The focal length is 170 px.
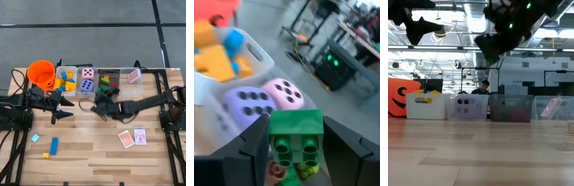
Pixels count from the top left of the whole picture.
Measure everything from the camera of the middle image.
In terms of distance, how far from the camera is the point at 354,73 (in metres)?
2.717

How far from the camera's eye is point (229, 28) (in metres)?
0.361

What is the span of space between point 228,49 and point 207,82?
0.134m

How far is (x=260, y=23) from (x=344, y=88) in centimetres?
201.7

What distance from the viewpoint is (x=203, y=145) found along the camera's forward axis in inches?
10.25

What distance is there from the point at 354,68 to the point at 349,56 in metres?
0.254

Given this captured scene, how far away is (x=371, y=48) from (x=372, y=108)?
1217mm

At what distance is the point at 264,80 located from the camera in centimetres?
38.5

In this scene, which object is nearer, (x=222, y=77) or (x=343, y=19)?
(x=222, y=77)

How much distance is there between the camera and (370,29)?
2.919 m

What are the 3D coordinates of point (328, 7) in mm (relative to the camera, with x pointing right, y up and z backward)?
(743, 1533, -3054)

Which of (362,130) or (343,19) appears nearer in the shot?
(362,130)

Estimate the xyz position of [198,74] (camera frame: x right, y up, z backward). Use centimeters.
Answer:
(-13.2, 2.8, -24.5)

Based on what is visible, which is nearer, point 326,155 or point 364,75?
point 326,155

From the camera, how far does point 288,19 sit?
13.748 feet

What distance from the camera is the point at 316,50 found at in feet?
11.791

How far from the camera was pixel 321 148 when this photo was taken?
9.8 centimetres

